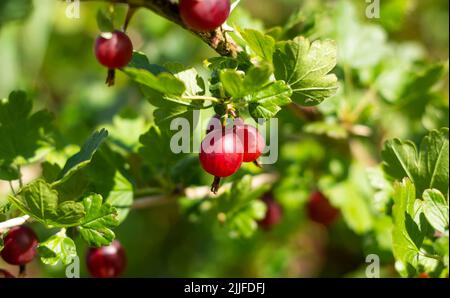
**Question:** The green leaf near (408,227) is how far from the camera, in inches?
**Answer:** Approximately 13.1 inches

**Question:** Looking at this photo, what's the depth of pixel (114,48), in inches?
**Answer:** Approximately 13.1 inches

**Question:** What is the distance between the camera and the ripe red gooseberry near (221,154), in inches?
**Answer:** Approximately 12.3 inches

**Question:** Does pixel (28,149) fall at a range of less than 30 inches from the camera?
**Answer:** Yep

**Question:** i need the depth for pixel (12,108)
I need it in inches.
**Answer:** Approximately 14.7 inches

